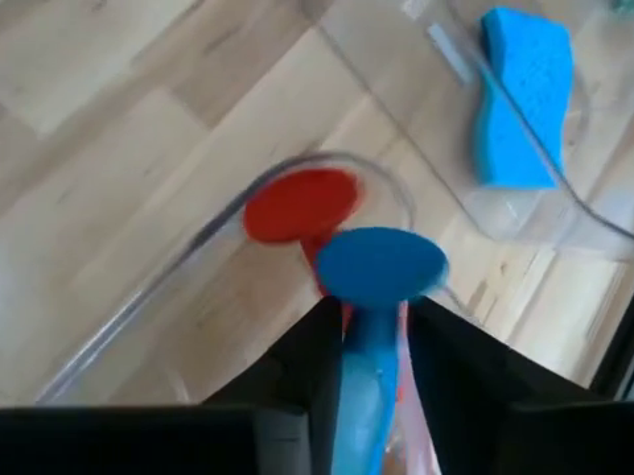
1. my fingertips and the blue-headed brush at <374, 269>, less than 8.6 mm apart? Answer yes or no.
No
